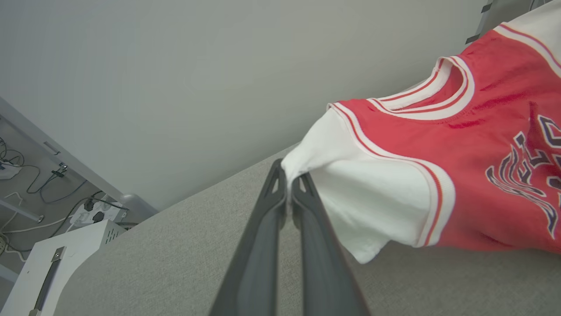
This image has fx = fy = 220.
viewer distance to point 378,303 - 20.7cm.
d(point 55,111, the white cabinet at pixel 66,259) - 43.0cm.
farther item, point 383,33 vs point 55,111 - Point 383,33.
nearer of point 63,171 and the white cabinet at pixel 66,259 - The white cabinet at pixel 66,259.
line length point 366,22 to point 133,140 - 59.8cm.
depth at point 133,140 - 46.9cm.
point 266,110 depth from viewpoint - 55.0cm.
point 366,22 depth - 49.4cm.
